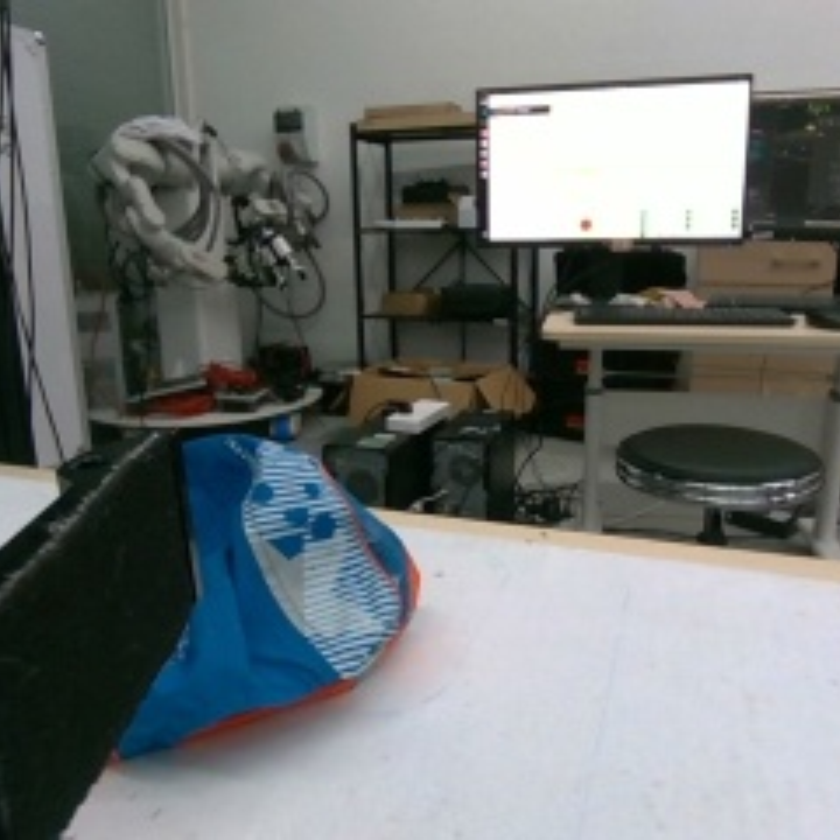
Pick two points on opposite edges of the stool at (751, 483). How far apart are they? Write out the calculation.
Real size ≈ 28.3 cm
Opposite edges: (628, 483), (820, 483)
Apparent size = 820 - 628 = 192 px
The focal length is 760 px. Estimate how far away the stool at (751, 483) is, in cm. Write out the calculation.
Distance from the camera = focal length * real size / apparent size = 760 * 28.3 / 192 = 112.0 cm
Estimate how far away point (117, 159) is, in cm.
281.2
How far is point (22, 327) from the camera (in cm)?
147.1
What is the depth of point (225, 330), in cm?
336.4
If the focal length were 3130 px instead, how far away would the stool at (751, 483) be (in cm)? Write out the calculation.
Distance from the camera = focal length * real size / apparent size = 3130 * 28.3 / 192 = 461.3 cm
